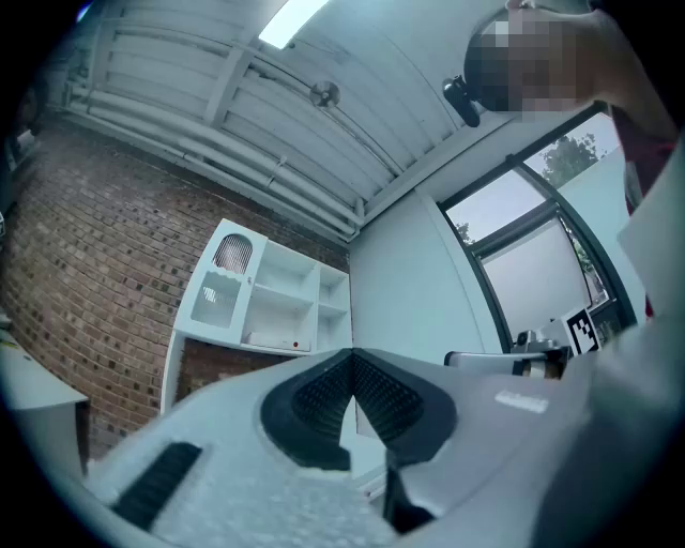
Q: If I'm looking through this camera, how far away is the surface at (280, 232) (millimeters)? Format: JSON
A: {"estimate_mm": 1445}
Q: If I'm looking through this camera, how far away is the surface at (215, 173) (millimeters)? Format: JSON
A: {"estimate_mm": 1105}
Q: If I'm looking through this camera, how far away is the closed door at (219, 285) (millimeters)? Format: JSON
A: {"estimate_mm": 775}
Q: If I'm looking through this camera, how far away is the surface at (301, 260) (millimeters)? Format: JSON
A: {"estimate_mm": 1161}
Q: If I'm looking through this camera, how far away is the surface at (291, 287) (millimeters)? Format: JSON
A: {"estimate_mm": 1221}
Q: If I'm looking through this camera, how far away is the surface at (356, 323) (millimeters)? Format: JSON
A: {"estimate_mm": 1496}
